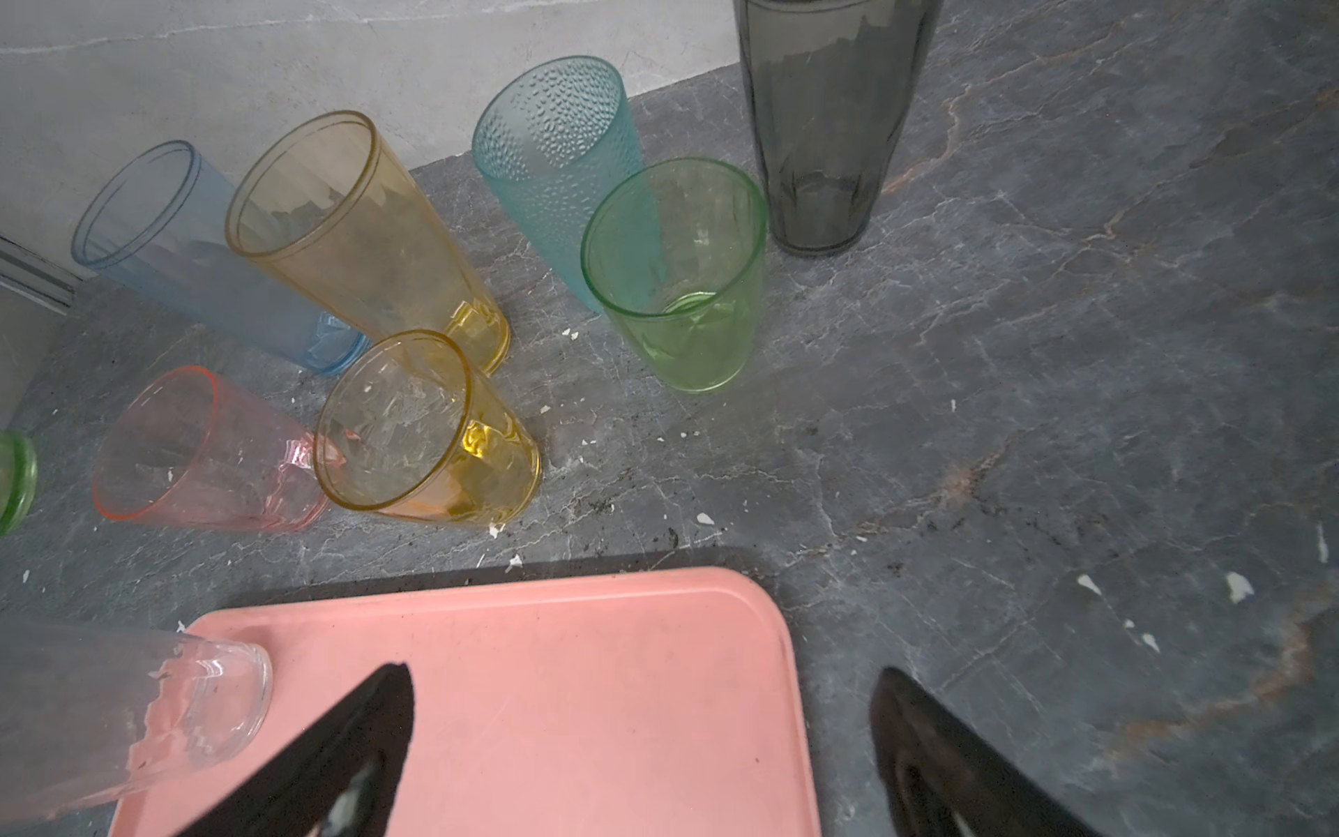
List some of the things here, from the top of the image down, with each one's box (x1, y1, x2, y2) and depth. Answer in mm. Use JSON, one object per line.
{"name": "teal textured cup", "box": [472, 56, 642, 312], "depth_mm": 263}
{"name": "yellow cup", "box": [225, 111, 510, 375], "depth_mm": 212}
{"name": "blue cup", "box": [71, 140, 368, 375], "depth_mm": 246}
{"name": "yellow cup", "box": [315, 330, 541, 524], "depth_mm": 240}
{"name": "pink cup", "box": [92, 367, 328, 531], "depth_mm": 285}
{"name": "pink tray", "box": [109, 568, 820, 837], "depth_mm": 218}

